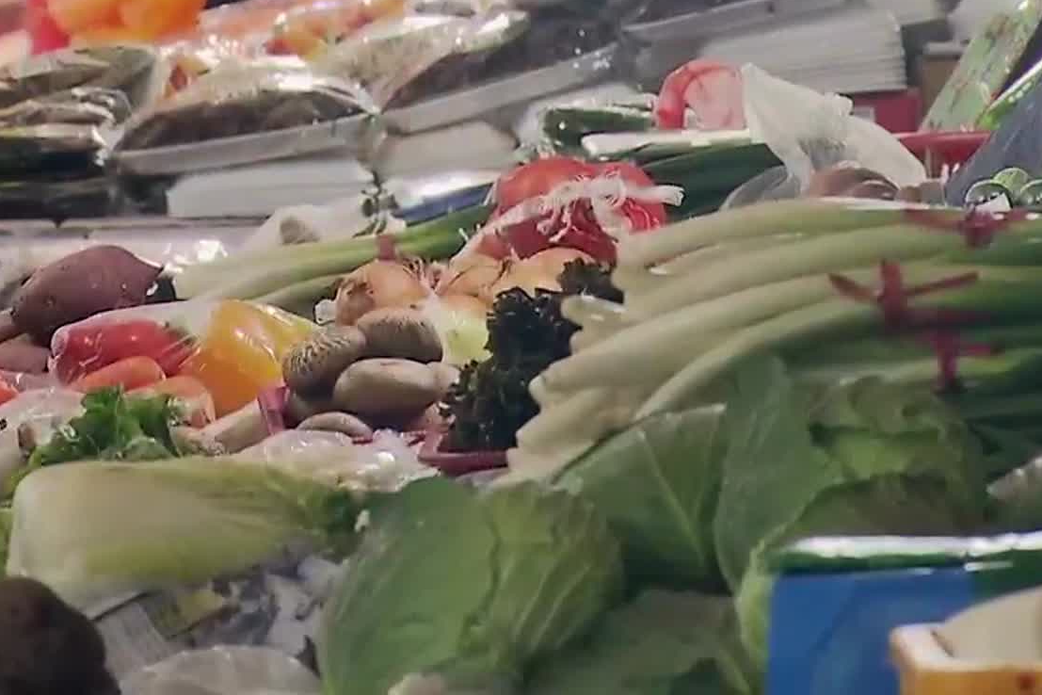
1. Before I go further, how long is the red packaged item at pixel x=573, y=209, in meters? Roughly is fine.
Roughly 0.2 m.
